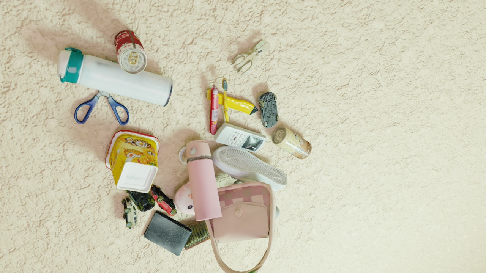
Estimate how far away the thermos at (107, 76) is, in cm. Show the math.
Edges: (57, 62), (171, 90)
True size across the view ≈ 24.6 cm
Apparent size = √((171 − 57)² + (90 − 62)²) = 117 px
Focal length ≈ 350 px
Distance from the camera = focal length × true size ÷ apparent size = 350 × 24.6 ÷ 117 = 73.6 cm
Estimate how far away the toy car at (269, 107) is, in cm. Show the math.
Edges: (266, 92), (272, 127)
True size across the view ≈ 9.4 cm
Apparent size = √((272 − 266)² + (127 − 92)²) = 36 px
Distance from the camera = focal length × true size ÷ apparent size = 350 × 9.4 ÷ 36 = 91.4 cm
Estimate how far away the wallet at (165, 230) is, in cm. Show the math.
Edges: (149, 222), (186, 243)
True size across the view ≈ 12.0 cm
Apparent size = √((186 − 149)² + (243 − 222)²) = 43 px
Distance from the camera = focal length × true size ÷ apparent size = 350 × 12.0 ÷ 43 = 97.7 cm
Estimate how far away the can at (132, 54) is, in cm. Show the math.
Edges: (126, 29), (135, 73)
True size across the view ≈ 8.8 cm
Apparent size = √((135 − 126)² + (73 − 29)²) = 45 px
Distance from the camera = focal length × true size ÷ apparent size = 350 × 8.8 ÷ 45 = 68.4 cm
